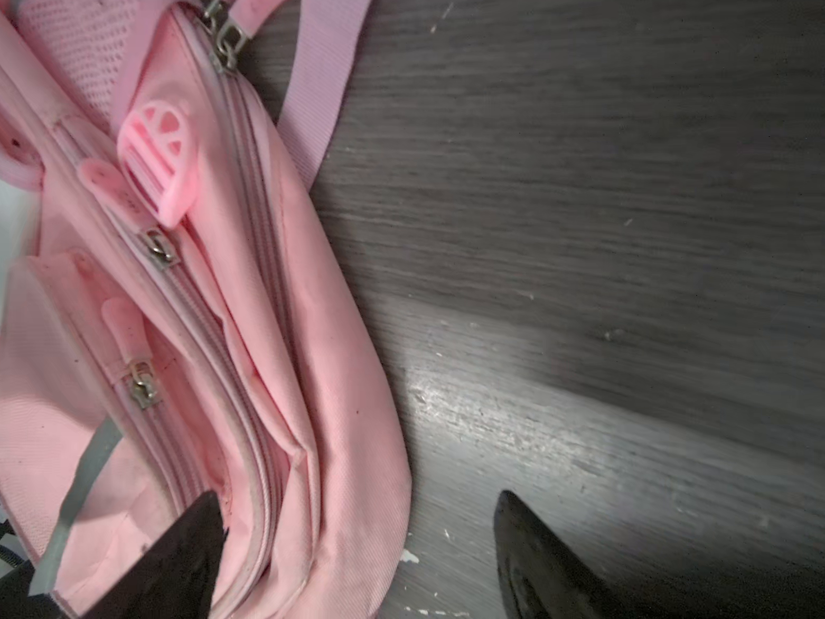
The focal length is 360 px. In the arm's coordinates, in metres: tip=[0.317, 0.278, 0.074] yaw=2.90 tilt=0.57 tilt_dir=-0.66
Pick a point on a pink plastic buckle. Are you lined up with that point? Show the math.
Pink plastic buckle: at (155, 137)
Where the gripper would land: (429, 406)
Offset right in the image ≈ -0.086 m
Offset up in the image ≈ 0.093 m
Image right, in the arm's axes = (cos(yaw), sin(yaw)) = (cos(2.90), sin(2.90)) = (-0.971, 0.239)
Image up, in the arm's axes = (-sin(yaw), cos(yaw)) = (-0.239, -0.971)
Move = offset right × image right + offset up × image up = -0.086 × (-0.971, 0.239) + 0.093 × (-0.239, -0.971) = (0.061, -0.111) m
New position = tip + move = (0.317, 0.278) + (0.061, -0.111) = (0.378, 0.167) m
Distance to move = √(0.061² + (-0.111)²) = 0.127 m
Lined up (within 0.02 m)? 0.127 ≥ 0.02, so no
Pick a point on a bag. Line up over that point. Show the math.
Bag: at (123, 335)
Where the gripper would land: (429, 406)
Offset right in the image ≈ -0.103 m
Offset up in the image ≈ 0.027 m
Image right, in the arm's axes = (cos(yaw), sin(yaw)) = (cos(2.90), sin(2.90)) = (-0.971, 0.239)
Image up, in the arm's axes = (-sin(yaw), cos(yaw)) = (-0.239, -0.971)
Move = offset right × image right + offset up × image up = -0.103 × (-0.971, 0.239) + 0.027 × (-0.239, -0.971) = (0.094, -0.051) m
New position = tip + move = (0.317, 0.278) + (0.094, -0.051) = (0.411, 0.227) m
Distance to move = √(0.094² + (-0.051)²) = 0.107 m
Lined up before the move (within 0.02 m)? 0.107 ≥ 0.02, so no
